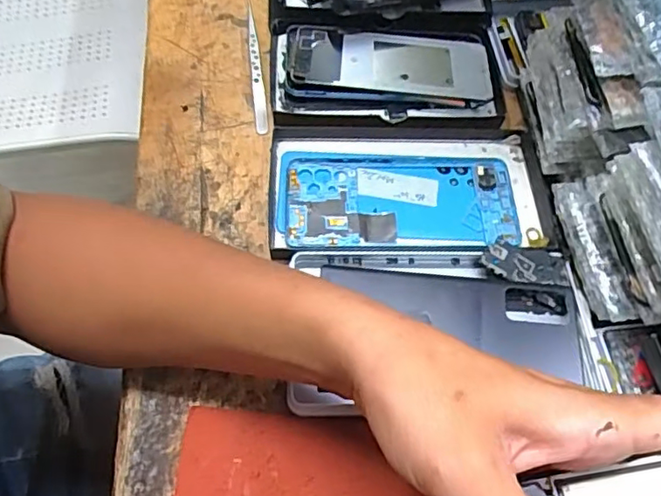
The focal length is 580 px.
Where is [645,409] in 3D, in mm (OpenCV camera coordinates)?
(115, 59, 217)

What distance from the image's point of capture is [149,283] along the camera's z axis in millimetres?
292

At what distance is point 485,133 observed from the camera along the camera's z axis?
435mm

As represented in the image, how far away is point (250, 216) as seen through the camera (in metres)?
0.40

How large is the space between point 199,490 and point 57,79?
2.294 ft

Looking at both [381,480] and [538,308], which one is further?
[538,308]

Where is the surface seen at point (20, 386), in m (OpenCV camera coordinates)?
(-0.260, 0.116, 0.492)

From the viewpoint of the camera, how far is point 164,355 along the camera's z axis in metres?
0.30

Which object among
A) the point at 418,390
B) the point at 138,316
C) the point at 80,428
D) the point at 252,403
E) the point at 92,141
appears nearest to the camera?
the point at 418,390

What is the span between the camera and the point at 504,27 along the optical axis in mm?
488

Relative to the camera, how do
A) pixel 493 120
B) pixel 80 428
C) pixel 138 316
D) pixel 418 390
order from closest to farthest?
pixel 418 390, pixel 138 316, pixel 493 120, pixel 80 428

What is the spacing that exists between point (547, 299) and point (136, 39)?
0.68m

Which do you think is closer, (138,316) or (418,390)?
(418,390)

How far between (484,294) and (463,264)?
0.084ft

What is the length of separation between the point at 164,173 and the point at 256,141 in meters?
0.07

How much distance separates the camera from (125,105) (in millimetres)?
795

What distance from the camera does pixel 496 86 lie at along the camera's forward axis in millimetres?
453

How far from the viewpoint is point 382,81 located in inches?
17.51

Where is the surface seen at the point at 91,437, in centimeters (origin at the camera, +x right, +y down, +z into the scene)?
(-19.4, 15.3, 47.9)

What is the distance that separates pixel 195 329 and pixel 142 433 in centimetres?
8.7

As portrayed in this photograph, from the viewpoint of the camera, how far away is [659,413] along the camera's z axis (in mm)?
216
